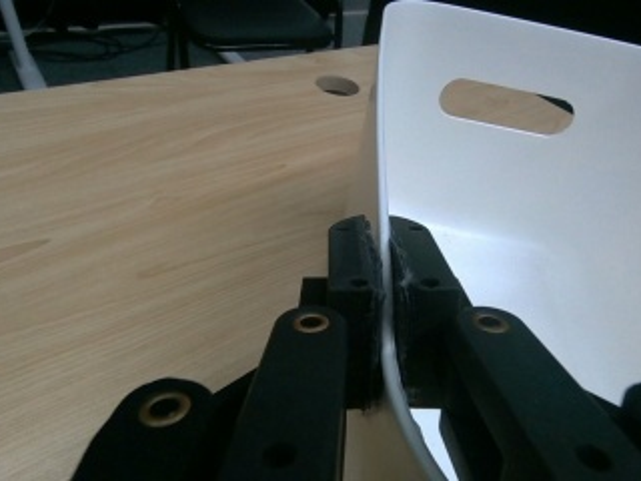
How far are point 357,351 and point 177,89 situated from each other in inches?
16.39

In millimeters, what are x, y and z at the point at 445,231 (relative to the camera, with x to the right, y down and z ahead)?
(87, -6, 300)

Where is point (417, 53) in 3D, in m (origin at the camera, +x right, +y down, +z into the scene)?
(0.055, -0.106, 0.243)

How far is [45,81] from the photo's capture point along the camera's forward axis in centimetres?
153.1

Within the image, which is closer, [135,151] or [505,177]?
[505,177]

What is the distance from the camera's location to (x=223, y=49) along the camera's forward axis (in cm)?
101.3

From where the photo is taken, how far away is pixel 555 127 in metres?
0.487

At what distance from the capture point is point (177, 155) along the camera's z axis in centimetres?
35.1

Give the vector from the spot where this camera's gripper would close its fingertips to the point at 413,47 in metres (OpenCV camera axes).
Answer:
(0.039, -0.116, 0.128)

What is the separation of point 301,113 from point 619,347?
12.86 inches

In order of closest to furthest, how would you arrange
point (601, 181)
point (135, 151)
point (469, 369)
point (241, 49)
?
1. point (469, 369)
2. point (601, 181)
3. point (135, 151)
4. point (241, 49)

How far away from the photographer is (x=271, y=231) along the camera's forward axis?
11.89 inches

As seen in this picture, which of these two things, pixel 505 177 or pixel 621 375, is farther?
pixel 505 177

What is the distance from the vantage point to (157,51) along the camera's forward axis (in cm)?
182.4

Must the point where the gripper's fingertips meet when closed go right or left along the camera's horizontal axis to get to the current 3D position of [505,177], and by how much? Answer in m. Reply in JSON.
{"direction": "right", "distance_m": 0.108}

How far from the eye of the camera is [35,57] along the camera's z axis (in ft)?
5.376

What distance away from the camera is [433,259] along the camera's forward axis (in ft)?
0.282

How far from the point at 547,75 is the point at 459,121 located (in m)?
0.054

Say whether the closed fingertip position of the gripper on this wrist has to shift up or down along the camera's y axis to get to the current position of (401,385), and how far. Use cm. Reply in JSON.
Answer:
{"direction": "down", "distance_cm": 1.8}

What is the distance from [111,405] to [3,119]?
0.278 meters

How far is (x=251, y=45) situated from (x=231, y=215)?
2.775ft

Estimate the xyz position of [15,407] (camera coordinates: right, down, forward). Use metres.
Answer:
(-0.137, 0.075, 0.197)

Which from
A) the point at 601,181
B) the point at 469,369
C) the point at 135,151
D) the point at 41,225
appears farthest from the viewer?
the point at 135,151

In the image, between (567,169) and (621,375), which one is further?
(567,169)

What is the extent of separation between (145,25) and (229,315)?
6.880 feet

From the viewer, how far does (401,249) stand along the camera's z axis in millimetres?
90

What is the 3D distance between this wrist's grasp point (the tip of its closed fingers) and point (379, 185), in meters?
0.022
